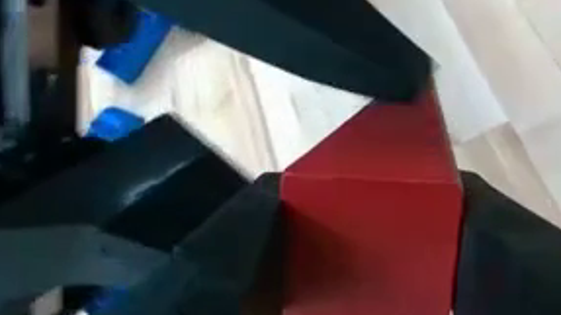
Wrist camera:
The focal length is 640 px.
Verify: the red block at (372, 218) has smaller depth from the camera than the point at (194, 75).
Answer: Yes.
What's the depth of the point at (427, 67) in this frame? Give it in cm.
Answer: 9.4 centimetres.
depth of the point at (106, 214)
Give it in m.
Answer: 0.130 metres.
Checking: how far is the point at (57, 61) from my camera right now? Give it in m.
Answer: 0.142 metres.
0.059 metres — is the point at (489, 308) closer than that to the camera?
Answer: No.
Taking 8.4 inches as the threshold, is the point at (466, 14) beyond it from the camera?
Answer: Yes.
